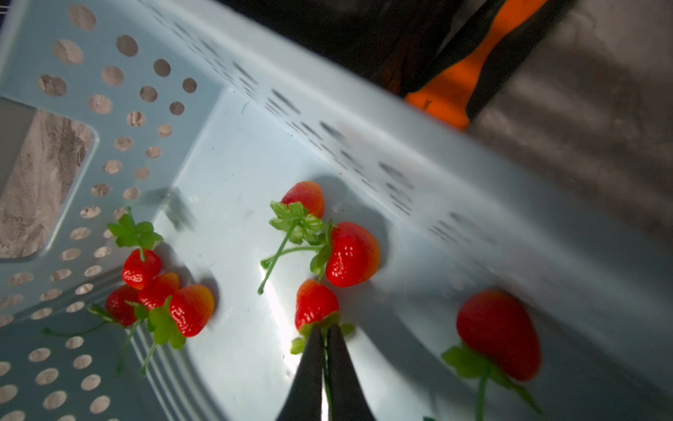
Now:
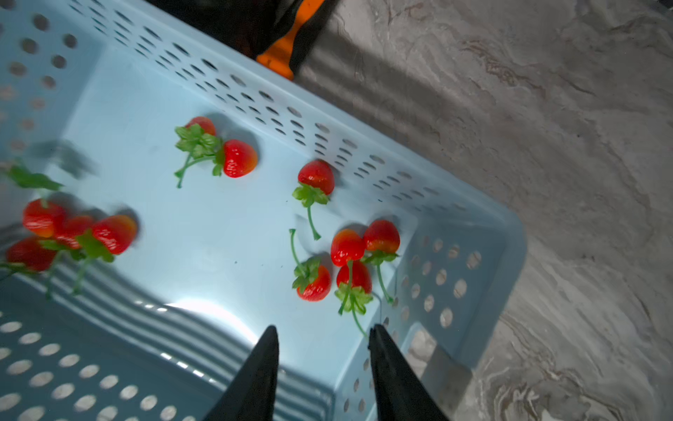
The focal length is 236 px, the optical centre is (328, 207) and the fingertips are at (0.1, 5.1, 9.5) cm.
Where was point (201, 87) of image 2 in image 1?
[315, 143]
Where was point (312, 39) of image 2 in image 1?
[518, 60]
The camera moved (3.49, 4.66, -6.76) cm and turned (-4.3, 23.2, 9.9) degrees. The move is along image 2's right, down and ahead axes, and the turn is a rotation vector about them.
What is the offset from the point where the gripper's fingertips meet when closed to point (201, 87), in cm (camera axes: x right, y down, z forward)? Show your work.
In image 1: (315, 143)
Lens distortion: small, but non-square pixels can throw off triangulation
Depth by eye ≈ 15.9 cm
Right of the camera ≈ -8.6 cm
Down from the camera ≈ -7.5 cm
From the fingertips = (right, down, depth) − fingertips = (-8.6, -7.5, 15.9) − (0.1, 5.1, 9.5) = (-8.7, -12.6, 6.4) cm
Is that point where the fingertips would close? no
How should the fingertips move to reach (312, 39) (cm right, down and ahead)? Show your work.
In image 1: (518, 60)
Lens distortion: small
With the camera's turn undone = (518, 60) rotated by (4.3, -23.2, -9.9) degrees = (376, 45)
Disparity in x = 376 − 312 = 64 px
Pixels from centre = 376 − 328 = 48 px
Depth = (focal length × move right − pixels from centre × move ahead) / disparity = (236 × 3.49 − 48 × (-6.76)) / 64 = (823.64 − (-324.48)) / 64 = 1148.12 / 64 = 17.9 cm
Right of the camera ≈ -1.2 cm
Down from the camera ≈ -11.9 cm
From the fingertips = (right, down, depth) − fingertips = (-1.2, -11.9, 17.9) − (0.1, 5.1, 9.5) = (-1.3, -17.0, 8.4) cm
Is that point where the fingertips would close? no
